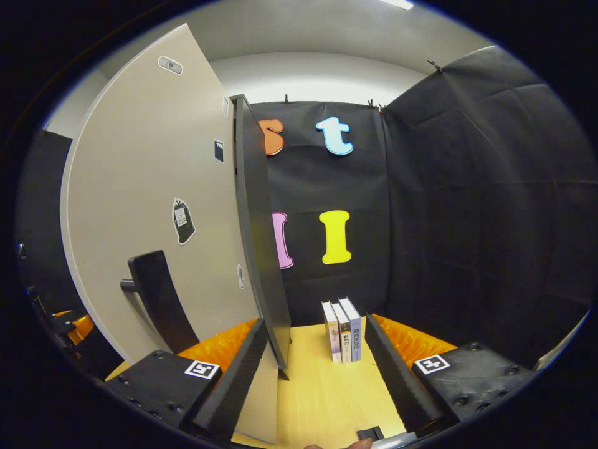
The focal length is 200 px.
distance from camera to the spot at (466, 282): 50 centimetres
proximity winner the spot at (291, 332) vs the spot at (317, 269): the spot at (291, 332)
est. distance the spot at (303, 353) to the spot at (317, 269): 49 centimetres
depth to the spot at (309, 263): 100 centimetres
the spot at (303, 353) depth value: 64 centimetres
